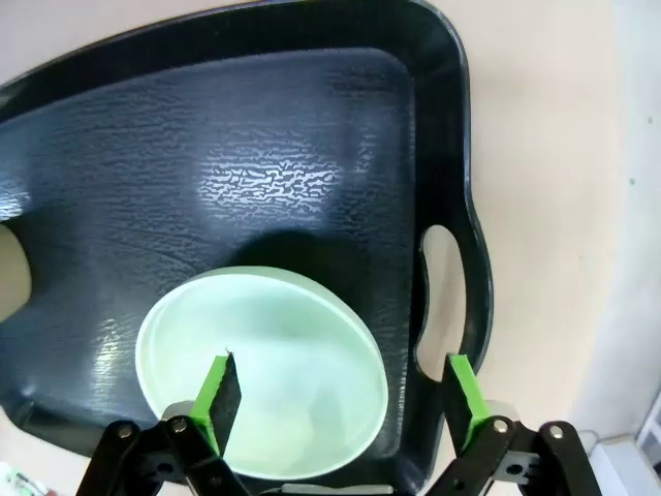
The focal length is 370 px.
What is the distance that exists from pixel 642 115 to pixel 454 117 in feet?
0.412

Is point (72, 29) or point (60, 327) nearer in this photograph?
point (72, 29)

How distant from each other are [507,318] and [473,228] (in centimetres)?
7.6

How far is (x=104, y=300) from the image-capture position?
0.205 m

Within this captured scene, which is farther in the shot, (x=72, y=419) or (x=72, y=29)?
(x=72, y=419)

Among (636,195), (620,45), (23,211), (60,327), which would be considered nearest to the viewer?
(620,45)

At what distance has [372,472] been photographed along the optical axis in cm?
22.6

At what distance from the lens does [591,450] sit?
1354 mm

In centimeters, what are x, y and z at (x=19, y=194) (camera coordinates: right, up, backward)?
(-21.3, 4.2, -18.5)

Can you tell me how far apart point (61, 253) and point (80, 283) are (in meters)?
0.023

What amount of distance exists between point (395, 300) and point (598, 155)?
13.6 centimetres

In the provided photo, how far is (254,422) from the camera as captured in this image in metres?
0.162

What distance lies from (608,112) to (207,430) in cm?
22.9

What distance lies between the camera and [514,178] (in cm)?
16.9

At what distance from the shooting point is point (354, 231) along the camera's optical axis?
0.180 m

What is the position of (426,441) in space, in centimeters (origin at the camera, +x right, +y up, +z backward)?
(5.4, -11.0, -20.1)

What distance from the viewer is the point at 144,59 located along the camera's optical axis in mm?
150

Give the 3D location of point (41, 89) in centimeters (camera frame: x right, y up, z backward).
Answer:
(-17.2, 9.8, -15.5)

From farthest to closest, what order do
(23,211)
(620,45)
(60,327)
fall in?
(60,327)
(23,211)
(620,45)

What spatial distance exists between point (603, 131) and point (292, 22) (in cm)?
16.4

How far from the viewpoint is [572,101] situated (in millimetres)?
152

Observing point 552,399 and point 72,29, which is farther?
point 552,399

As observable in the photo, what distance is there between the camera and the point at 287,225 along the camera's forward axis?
0.595 ft
